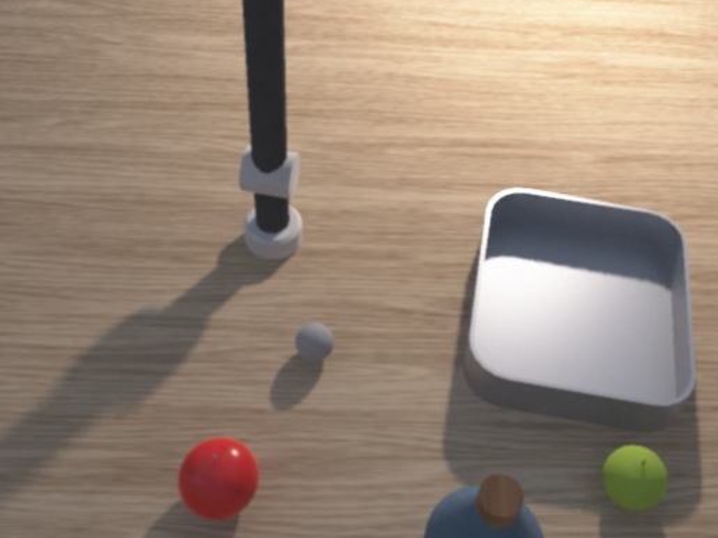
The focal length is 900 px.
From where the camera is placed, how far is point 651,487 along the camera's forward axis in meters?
0.883

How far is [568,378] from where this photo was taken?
3.333 ft

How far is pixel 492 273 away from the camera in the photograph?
3.630ft

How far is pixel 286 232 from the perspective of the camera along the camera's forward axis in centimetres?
109.5

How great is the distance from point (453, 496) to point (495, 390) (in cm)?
32.2

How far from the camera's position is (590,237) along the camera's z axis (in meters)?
1.149

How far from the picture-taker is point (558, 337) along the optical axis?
1050 mm

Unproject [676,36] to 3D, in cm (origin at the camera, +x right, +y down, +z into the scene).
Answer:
(52.1, -38.0, 143.2)

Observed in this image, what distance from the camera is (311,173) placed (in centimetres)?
120.7

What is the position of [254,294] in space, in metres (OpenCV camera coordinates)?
(-0.123, 0.030, 1.079)

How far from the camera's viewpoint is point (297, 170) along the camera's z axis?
3.440 ft

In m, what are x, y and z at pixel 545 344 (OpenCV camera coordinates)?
(0.218, 0.089, 1.043)

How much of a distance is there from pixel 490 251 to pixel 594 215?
0.142 metres

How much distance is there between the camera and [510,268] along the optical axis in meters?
1.113

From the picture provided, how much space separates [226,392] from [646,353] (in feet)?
1.579
